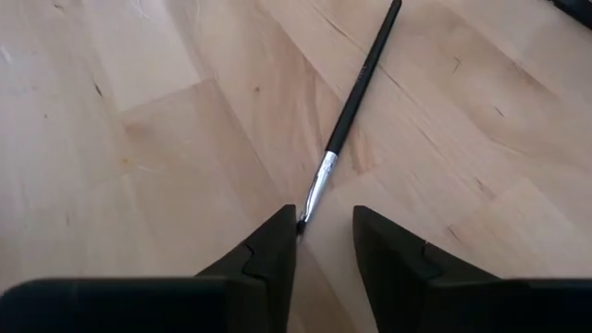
### which of the surface at (298, 251) and the surface at (168, 119) does the camera see from farther away
the surface at (168, 119)

### which of the surface at (98, 100) and the surface at (330, 250) does the camera see from farther away
the surface at (98, 100)

### which of the surface at (394, 236) and the surface at (201, 42) does the camera see from farther away
the surface at (201, 42)

### Tell me how far it is between the surface at (394, 236) and the surface at (298, 251).
approx. 3.9 centimeters

### Next, the distance between the surface at (330, 250) and the surface at (395, 300).
approx. 3.7 centimeters

### the camera and the surface at (395, 300) more than 20 centimeters apart?
no

